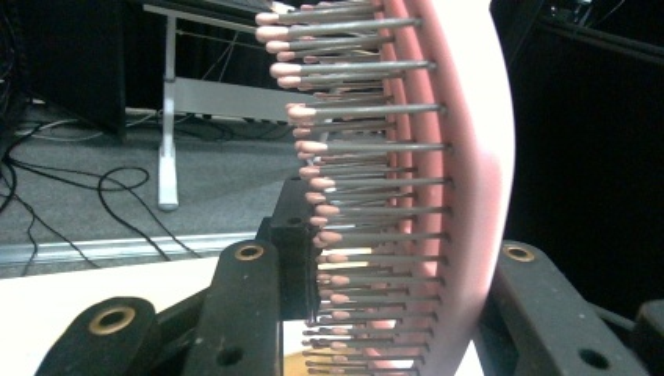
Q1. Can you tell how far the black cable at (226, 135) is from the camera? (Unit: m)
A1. 1.903 m

